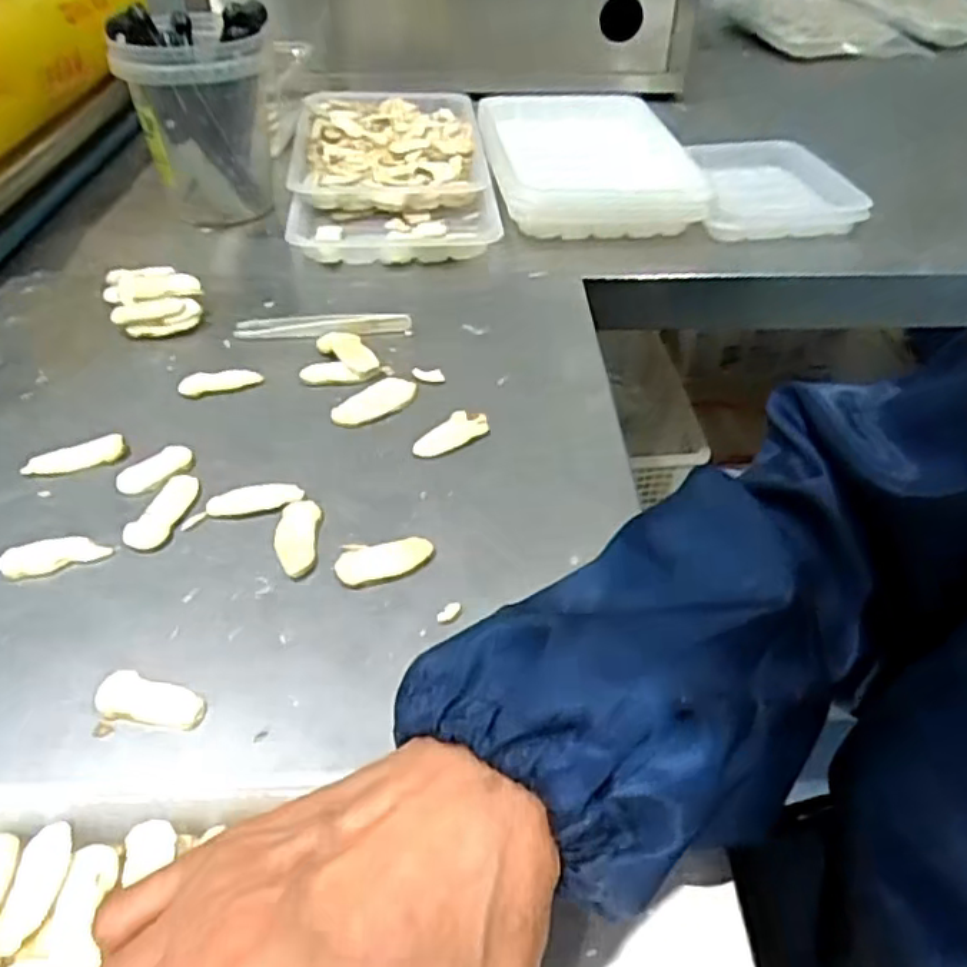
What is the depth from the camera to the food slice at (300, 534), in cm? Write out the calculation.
Opposite edges: (303, 499), (292, 579)
True size parallel to the image plane ≈ 3.9 cm
Apparent size = sqrt((303 - 292)^2 + (579 - 499)^2) = 81 px
Focal length ≈ 820 px
Depth = focal length * true size / apparent size = 820 * 3.9 / 81 = 39.5 cm
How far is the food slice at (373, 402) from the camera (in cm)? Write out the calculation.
Opposite edges: (334, 423), (415, 383)
True size parallel to the image plane ≈ 5.3 cm
Apparent size = sqrt((415 - 334)^2 + (423 - 383)^2) = 90 px
Depth = focal length * true size / apparent size = 820 * 5.3 / 90 = 48.3 cm
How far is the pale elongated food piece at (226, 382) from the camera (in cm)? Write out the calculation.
Opposite edges: (177, 390), (262, 375)
True size parallel to the image plane ≈ 5.3 cm
Apparent size = sqrt((262 - 177)^2 + (390 - 375)^2) = 86 px
Depth = focal length * true size / apparent size = 820 * 5.3 / 86 = 50.5 cm
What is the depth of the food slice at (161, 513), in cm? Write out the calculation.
Opposite edges: (197, 478), (130, 549)
True size parallel to the image plane ≈ 4.9 cm
Apparent size = sqrt((197 - 130)^2 + (549 - 478)^2) = 98 px
Depth = focal length * true size / apparent size = 820 * 4.9 / 98 = 41.0 cm
